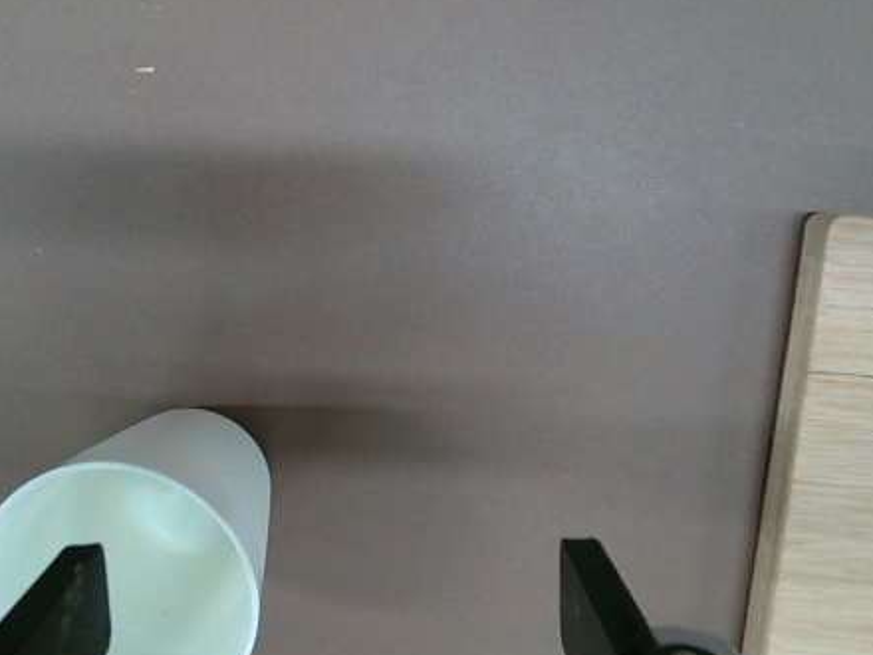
Relative to my fingers, the cup at (169, 610) is on my left.
The distance from the camera to the cup at (169, 610) is 239 millimetres.
In the gripper's frame, the cup at (169, 610)'s up/down displacement from the approach line is 53 millimetres down.
